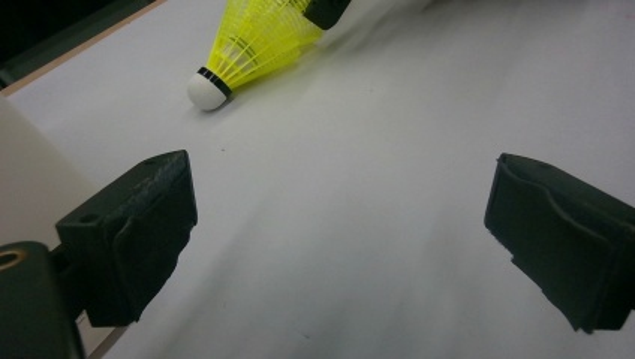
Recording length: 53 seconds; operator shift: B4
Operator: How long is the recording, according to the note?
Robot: The recording is 53 seconds long.
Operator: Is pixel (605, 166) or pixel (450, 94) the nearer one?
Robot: pixel (605, 166)
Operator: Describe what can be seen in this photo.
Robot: A bright yellow shuttlecock with a white tip is on a pale, mostly bare surface near the top of the view. Two dark gripper fingers reach in from the left and right sides, with an open gap between them. Part of another dark object shows at the top edge, by the shuttlecock.
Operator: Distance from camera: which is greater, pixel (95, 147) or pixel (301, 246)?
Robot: pixel (95, 147)
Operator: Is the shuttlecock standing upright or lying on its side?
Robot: The shuttlecock is lying on its side.
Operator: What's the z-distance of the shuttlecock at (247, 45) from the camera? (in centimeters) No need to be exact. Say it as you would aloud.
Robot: twenty-two centimetres
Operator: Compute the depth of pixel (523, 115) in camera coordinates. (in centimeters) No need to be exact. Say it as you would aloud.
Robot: seventeen centimetres
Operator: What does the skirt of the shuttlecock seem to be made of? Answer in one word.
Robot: Plastic
